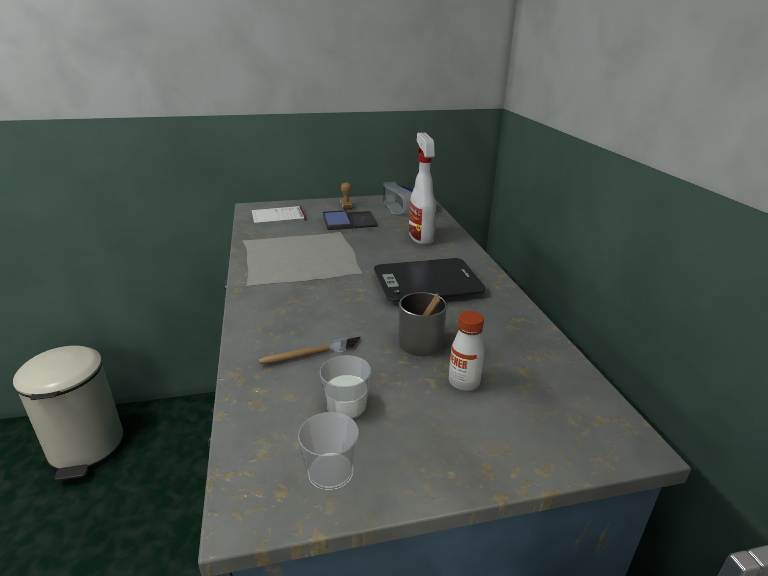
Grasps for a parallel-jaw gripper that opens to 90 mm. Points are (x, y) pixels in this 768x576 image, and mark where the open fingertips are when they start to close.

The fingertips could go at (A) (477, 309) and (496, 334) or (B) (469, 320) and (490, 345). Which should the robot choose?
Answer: B

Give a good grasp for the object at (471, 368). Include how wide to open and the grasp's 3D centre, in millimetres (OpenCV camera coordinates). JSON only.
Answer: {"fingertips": [[450, 333], [488, 338]], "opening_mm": 58, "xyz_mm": [133, 74, 781]}

